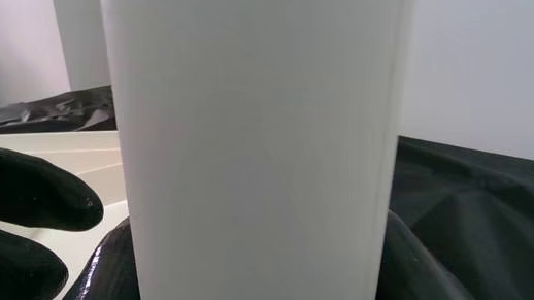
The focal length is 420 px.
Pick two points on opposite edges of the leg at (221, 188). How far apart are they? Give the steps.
Real span: about 3.7 cm
Edges: (126, 188), (390, 188)
Apparent span = 390 - 126 = 264 px
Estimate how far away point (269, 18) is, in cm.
4.9
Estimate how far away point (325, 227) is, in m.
0.054
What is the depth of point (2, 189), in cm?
18.7
